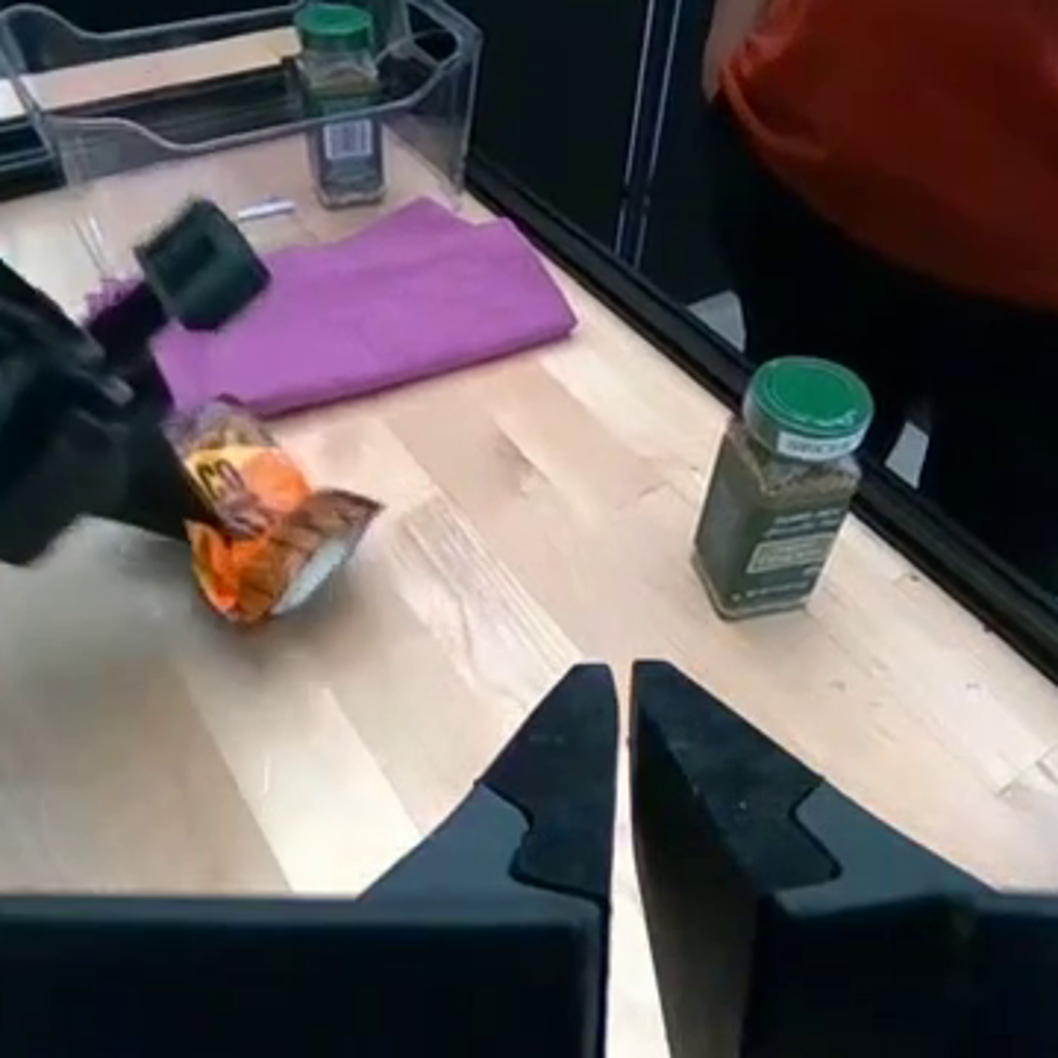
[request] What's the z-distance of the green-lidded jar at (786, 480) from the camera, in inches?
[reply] 13.7
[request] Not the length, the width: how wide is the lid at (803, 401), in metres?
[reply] 0.044
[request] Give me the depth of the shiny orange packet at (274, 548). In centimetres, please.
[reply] 36.1
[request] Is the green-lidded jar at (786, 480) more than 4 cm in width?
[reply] Yes.
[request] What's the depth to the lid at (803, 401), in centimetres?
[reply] 34.2
